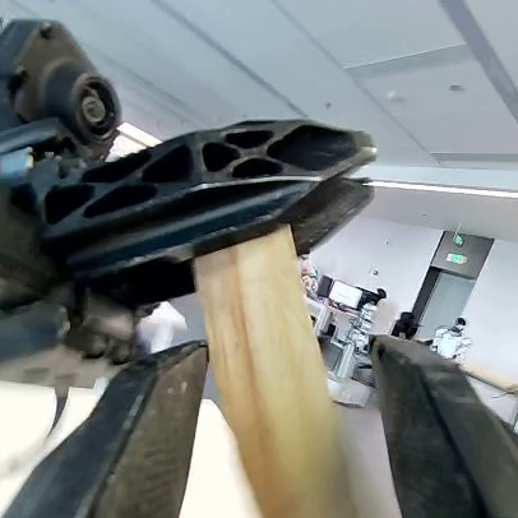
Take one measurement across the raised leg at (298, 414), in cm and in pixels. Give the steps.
Actual size ≈ 2.5 cm
Edges: (233, 434), (334, 404)
Apparent size = sqrt((334 - 233)^2 + (434 - 404)^2) = 105 px
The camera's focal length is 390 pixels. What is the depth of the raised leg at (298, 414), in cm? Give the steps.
Depth = focal length * actual size / apparent size = 390 * 2.5 / 105 = 9.3 cm
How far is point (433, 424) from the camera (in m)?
0.06
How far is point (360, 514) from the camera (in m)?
0.09
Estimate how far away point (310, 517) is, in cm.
8.7
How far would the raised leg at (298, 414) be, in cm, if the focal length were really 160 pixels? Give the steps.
Depth = focal length * actual size / apparent size = 160 * 2.5 / 105 = 3.8 cm
